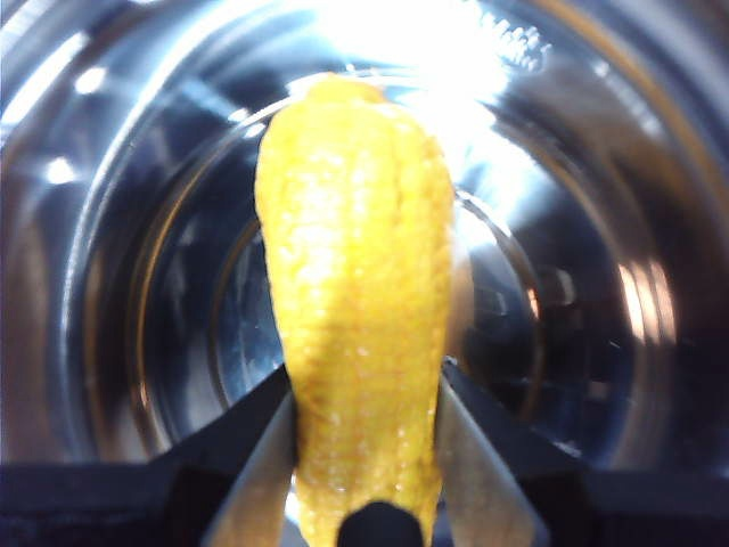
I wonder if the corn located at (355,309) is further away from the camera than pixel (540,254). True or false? false
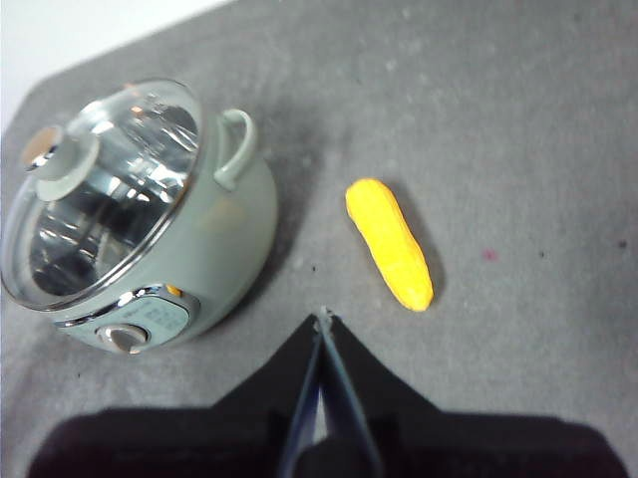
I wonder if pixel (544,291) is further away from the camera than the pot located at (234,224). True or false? false
